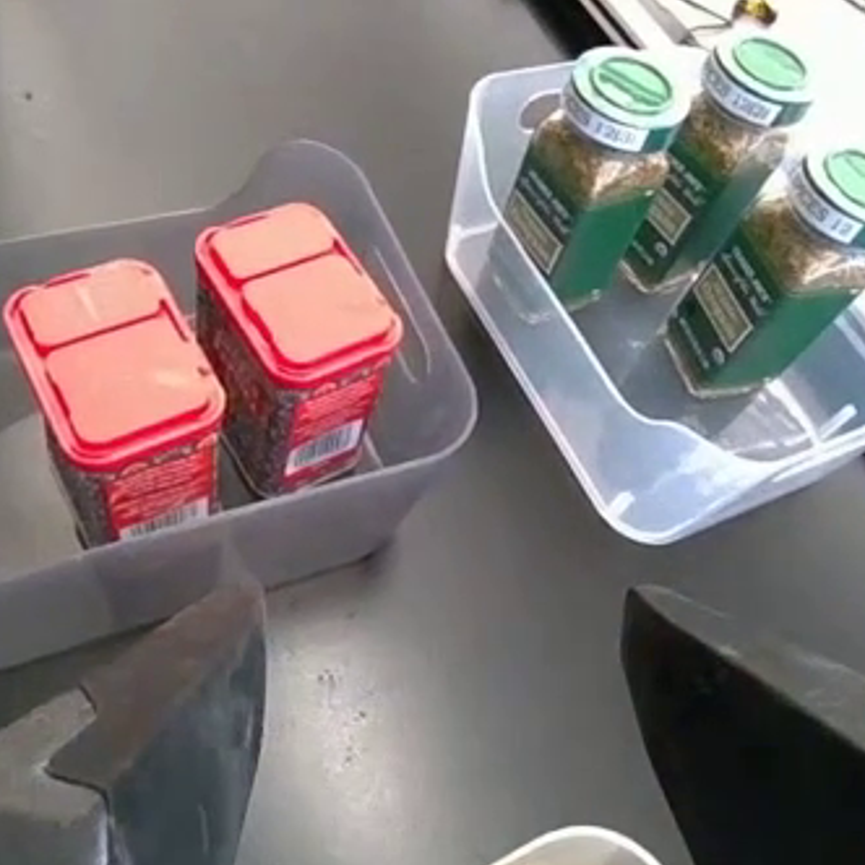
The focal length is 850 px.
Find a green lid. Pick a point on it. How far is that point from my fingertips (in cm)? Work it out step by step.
Where the fingertips would meet: pixel (453, 618), depth ≈ 10.9 cm
Green lid: pixel (626, 105), depth ≈ 30.6 cm
Forward = object depth − fingertip depth = 30.6 − 10.9 = 19.7 cm
Right of the fingertips ≈ 8.2 cm
Down from the fingertips ≈ -15.2 cm
Straight-line distance = √(forward² + right² + down²) = √(19.7² + 8.2² + (-15.2)²) = 26.2 cm
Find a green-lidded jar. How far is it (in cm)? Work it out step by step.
Position in the image: (798, 259)
Edges: (739, 227), (833, 321)
Apparent span = √((833 − 739)² + (321 − 227)²) = 133 px
Real span ≈ 5.3 cm
Depth = focal length × real span ÷ apparent span = 850 × 5.3 ÷ 133 = 33.9 cm
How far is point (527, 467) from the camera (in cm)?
36.5
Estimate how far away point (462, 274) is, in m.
0.401
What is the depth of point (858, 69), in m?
2.055
